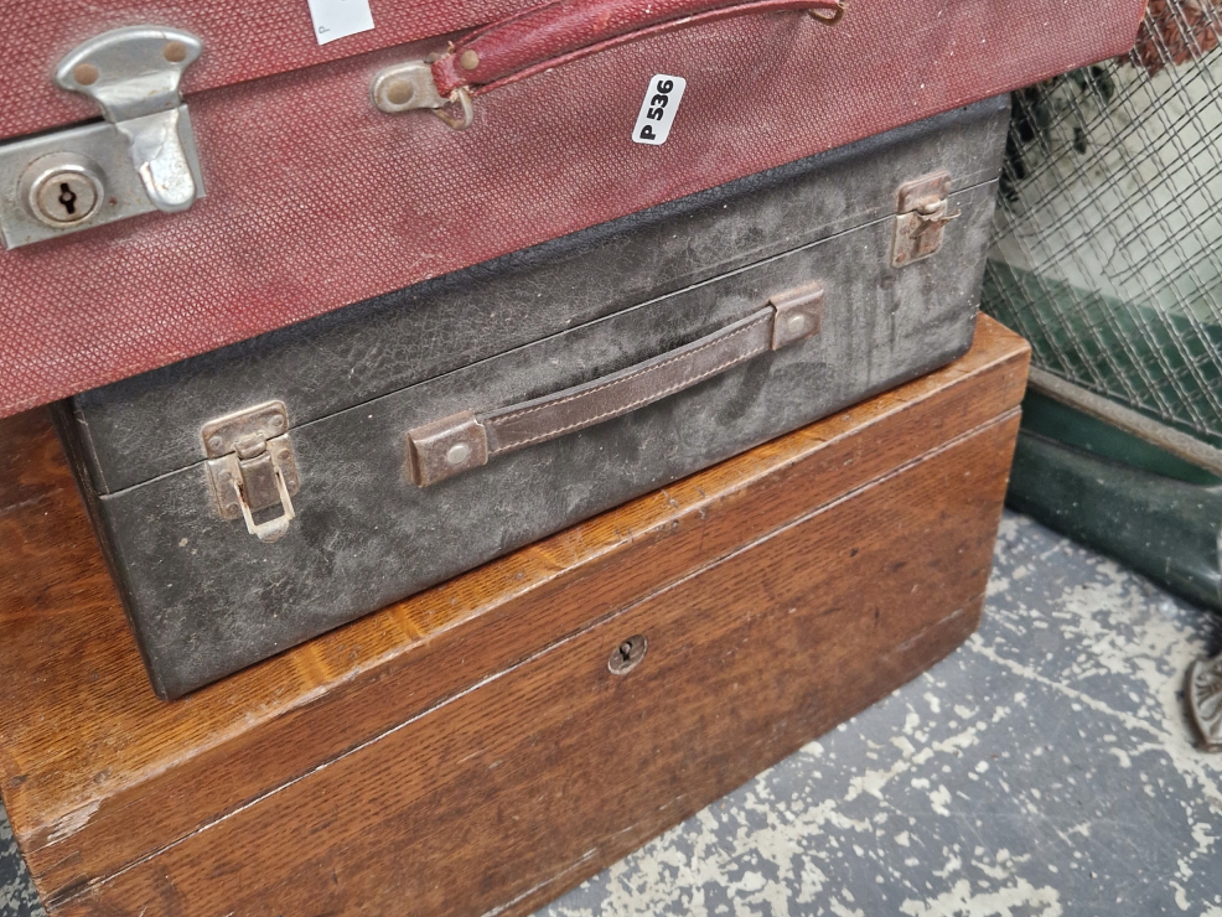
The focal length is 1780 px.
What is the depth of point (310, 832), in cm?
71.9
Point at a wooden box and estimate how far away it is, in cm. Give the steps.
Pixel: (435, 715)
Opposite edges: (22, 849), (990, 532)
Size in the image = √((990 - 22)² + (849 - 532)²) = 1019 px
Actual size ≈ 43.3 cm
Depth = focal length · actual size / size in the image = 1780 · 43.3 / 1019 = 75.6 cm
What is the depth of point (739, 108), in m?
0.679
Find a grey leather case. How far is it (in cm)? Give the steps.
Pixel: (467, 383)
Opposite edges: (110, 558), (990, 210)
Size in the image = √((990 - 110)² + (558 - 210)²) = 946 px
Actual size ≈ 37.1 cm
Depth = focal length · actual size / size in the image = 1780 · 37.1 / 946 = 69.8 cm
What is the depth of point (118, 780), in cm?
66.4
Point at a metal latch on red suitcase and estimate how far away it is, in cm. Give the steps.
Pixel: (105, 145)
Opposite edges: (3, 243), (201, 45)
Size in the image = √((201 - 3)² + (243 - 45)²) = 280 px
Actual size ≈ 8.7 cm
Depth = focal length · actual size / size in the image = 1780 · 8.7 / 280 = 55.3 cm
